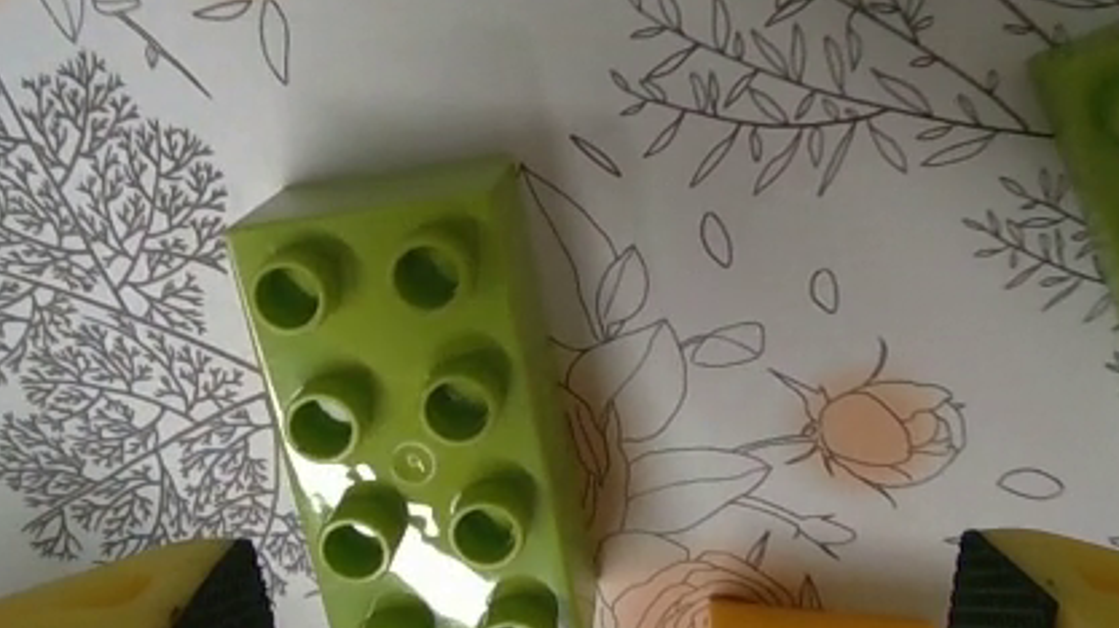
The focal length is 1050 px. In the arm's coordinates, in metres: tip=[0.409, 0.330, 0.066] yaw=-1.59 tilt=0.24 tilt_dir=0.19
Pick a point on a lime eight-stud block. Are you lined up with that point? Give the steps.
Lime eight-stud block: at (417, 428)
Spot straight below the gripper: (623, 376)
Offset right in the image ≈ -0.024 m
Offset up in the image ≈ 0.002 m
Image right, in the arm's axes = (cos(yaw), sin(yaw)) = (cos(-1.59), sin(-1.59)) = (-0.019, -1.000)
Image up, in the arm's axes = (-sin(yaw), cos(yaw)) = (1.000, -0.019)
Move = offset right × image right + offset up × image up = -0.024 × (-0.019, -1.000) + 0.002 × (1.000, -0.019) = (0.002, 0.024) m
New position = tip + move = (0.409, 0.330) + (0.002, 0.024) = (0.411, 0.354) m
Distance to move = √(0.002² + 0.024²) = 0.024 m
Lined up (within 0.02 m)? 0.024 ≥ 0.02, so no
